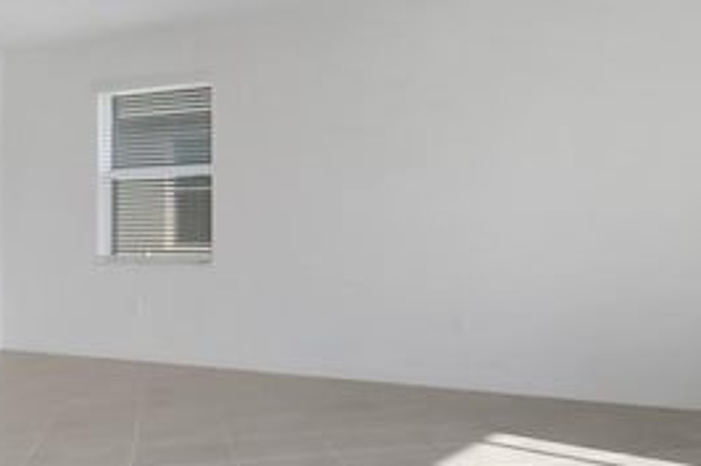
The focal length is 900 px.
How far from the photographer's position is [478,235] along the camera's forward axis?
565 cm

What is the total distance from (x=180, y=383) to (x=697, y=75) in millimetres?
3801

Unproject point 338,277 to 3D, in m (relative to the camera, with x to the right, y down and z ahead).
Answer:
(-0.06, 0.32, 6.24)

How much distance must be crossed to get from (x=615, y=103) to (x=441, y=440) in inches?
90.4

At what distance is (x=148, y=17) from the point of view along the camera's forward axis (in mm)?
6859

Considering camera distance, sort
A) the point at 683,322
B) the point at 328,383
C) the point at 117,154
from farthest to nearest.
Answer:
the point at 117,154
the point at 328,383
the point at 683,322

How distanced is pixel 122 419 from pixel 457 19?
10.3 ft

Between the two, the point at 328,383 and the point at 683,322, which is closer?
the point at 683,322

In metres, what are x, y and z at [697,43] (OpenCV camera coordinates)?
(1.94, -1.06, 4.90)

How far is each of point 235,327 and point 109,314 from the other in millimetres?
1256

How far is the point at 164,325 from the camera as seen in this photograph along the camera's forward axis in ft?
23.4

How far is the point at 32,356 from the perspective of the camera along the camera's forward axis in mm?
7559

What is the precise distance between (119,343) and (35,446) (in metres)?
3.15

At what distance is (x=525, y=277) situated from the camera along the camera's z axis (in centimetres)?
544

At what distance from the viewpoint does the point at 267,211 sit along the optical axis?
661 cm

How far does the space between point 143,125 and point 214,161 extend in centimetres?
89

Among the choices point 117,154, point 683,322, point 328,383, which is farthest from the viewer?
point 117,154

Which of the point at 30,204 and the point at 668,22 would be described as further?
the point at 30,204

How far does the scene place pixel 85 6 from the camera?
657 centimetres

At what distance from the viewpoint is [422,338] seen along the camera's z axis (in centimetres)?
587

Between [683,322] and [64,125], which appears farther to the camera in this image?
[64,125]

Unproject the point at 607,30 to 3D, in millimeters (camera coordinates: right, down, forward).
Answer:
(1512, -1181, 5215)

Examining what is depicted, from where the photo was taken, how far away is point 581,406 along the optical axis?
495cm
